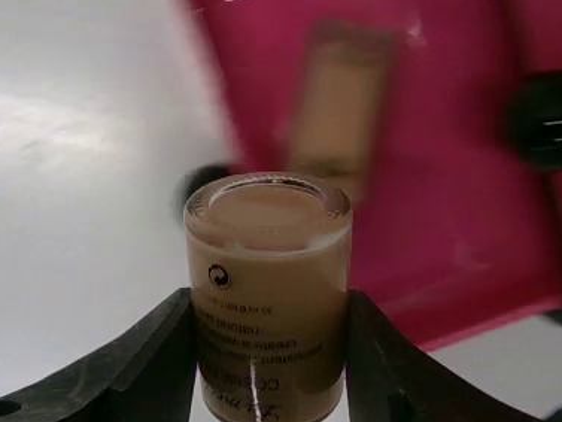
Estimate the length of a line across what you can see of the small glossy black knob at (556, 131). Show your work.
True span ≈ 2.9 cm
Edges: (556, 72), (556, 170)
Apparent span = 170 − 72 = 98 px
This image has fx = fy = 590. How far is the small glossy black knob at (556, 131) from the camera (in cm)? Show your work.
Distance from the camera = focal length × true span ÷ apparent span = 590 × 2.9 ÷ 98 = 17.5 cm
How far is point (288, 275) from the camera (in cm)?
11.6
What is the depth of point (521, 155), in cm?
18.3
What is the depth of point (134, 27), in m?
0.232
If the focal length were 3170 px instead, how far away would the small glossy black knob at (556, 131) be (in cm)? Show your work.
Distance from the camera = focal length × true span ÷ apparent span = 3170 × 2.9 ÷ 98 = 93.8 cm
